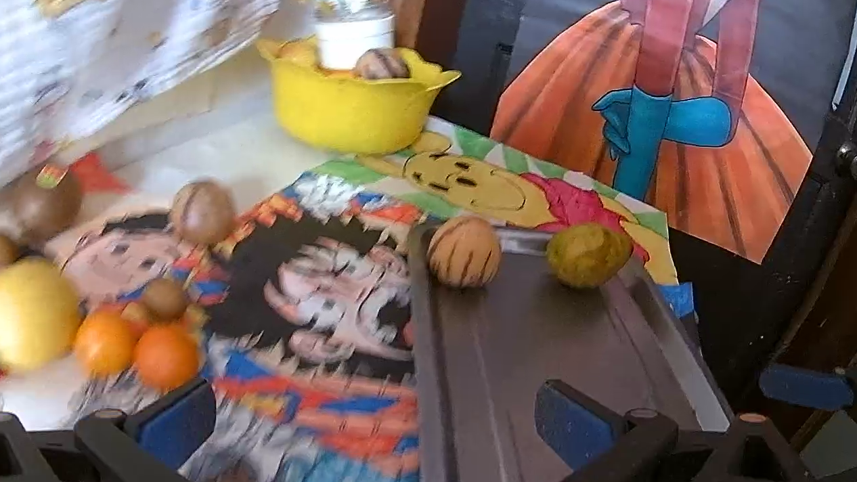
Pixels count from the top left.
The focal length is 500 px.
**Would a line sliding down from the top of the photo reach the brown fruit located at <463, 252> before the white jar?
[A] no [B] yes**
[A]

**After a quarter turn clockwise of the image, which of the brown fruit located at <463, 252> or the white jar lies closer to the right edge?
[A] the white jar [B] the brown fruit**
[A]

